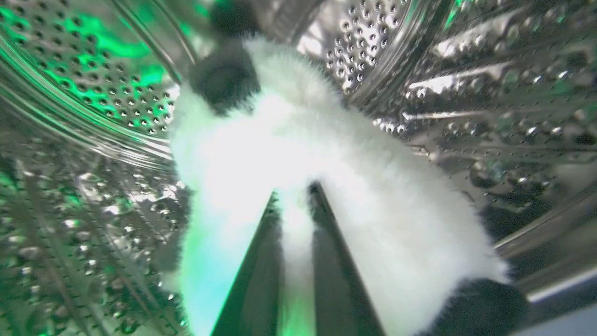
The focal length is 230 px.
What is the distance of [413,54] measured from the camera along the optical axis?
0.296m

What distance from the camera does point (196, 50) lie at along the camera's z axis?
26.3 centimetres
